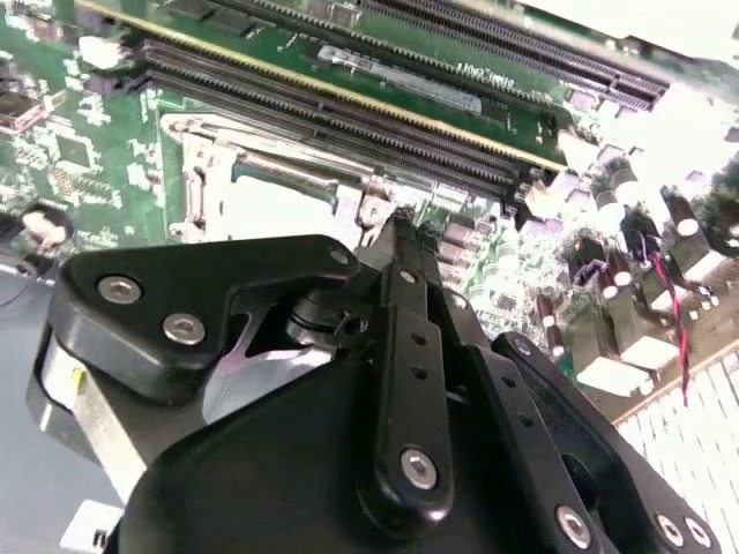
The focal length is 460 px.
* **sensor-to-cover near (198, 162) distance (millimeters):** 174
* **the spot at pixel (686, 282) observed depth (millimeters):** 164
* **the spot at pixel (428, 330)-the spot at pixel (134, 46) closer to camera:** spot at pixel (428, 330)
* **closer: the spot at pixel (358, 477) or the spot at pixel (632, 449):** spot at pixel (358, 477)
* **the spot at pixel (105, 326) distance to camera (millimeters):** 66
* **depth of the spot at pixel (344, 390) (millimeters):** 80
